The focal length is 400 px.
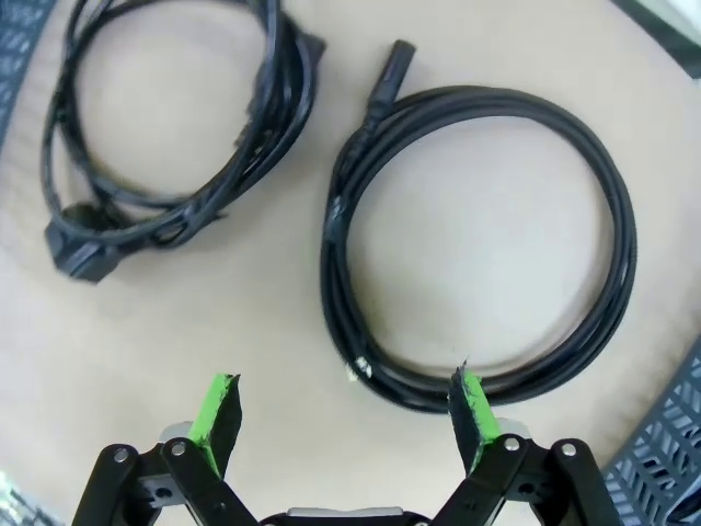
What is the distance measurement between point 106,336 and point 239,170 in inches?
5.66

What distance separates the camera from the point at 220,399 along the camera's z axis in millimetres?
115

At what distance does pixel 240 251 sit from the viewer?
19.4 cm

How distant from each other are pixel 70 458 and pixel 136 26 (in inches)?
12.80

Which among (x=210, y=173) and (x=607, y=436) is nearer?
(x=210, y=173)

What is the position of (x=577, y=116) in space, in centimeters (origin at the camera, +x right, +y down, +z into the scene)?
(11.5, -7.7, 16.6)

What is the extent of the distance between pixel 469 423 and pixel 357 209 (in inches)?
4.38

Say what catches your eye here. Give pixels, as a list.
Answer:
- ring-shaped cable [627, 254]

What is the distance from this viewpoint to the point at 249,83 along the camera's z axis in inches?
6.80

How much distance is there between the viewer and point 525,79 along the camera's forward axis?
16.3 centimetres

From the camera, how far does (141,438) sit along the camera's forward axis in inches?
9.11

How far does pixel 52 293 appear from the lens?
20.8 centimetres

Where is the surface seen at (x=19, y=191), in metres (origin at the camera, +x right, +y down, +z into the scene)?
(-0.218, -0.052, 0.193)

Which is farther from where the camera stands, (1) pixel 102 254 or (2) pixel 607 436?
(2) pixel 607 436

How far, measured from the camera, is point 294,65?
0.483 feet

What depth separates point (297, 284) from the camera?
196mm

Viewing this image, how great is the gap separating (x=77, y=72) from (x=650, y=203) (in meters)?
0.334

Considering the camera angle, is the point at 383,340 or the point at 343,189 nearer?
the point at 343,189
